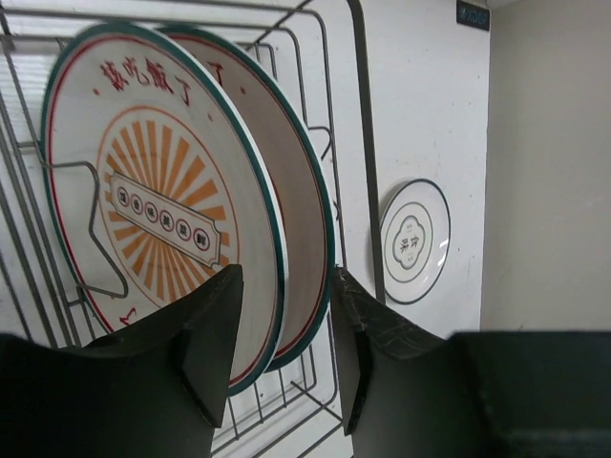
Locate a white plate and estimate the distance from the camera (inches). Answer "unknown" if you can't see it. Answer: (413, 240), 22 inches
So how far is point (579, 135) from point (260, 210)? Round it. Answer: Around 27 inches.
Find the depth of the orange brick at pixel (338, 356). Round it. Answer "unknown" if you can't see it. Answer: unknown
